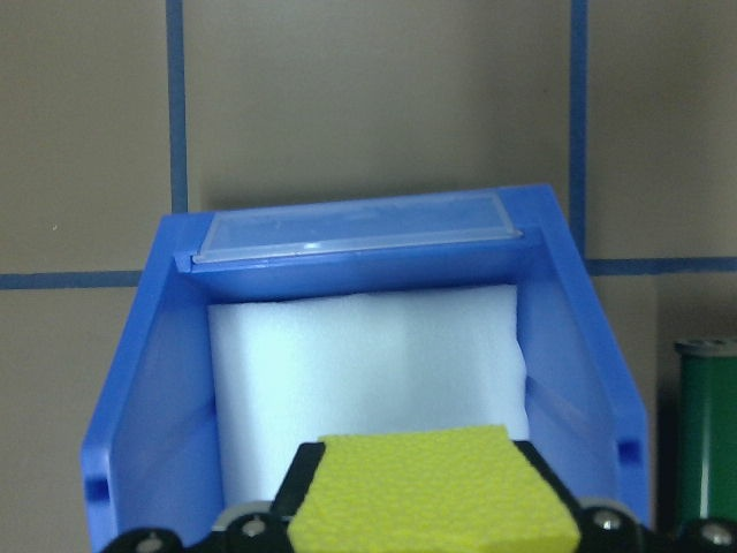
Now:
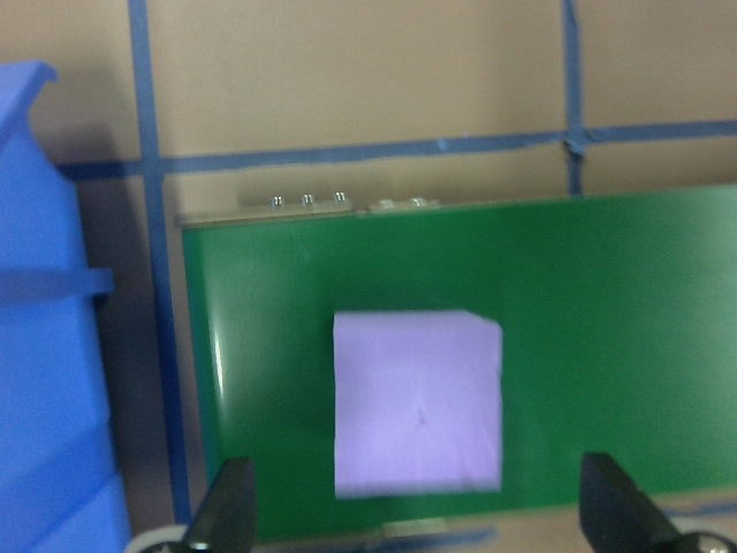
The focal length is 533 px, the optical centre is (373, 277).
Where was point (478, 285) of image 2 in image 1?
out of view
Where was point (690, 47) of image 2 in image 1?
out of view
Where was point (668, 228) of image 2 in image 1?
out of view
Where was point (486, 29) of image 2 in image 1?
out of view
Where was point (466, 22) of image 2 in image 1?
out of view
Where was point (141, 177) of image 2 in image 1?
hidden
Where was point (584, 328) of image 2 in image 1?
out of view
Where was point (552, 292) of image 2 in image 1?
out of view
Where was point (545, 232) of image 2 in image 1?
out of view
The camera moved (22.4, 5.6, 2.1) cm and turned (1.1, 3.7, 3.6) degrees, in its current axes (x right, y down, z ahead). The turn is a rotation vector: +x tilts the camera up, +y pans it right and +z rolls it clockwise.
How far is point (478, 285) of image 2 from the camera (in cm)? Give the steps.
Match in image 1: out of view, so can't triangulate
Estimated depth ≈ 24.2 cm
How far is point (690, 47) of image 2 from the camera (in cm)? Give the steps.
Match in image 1: out of view, so can't triangulate
Estimated depth ≈ 31.4 cm
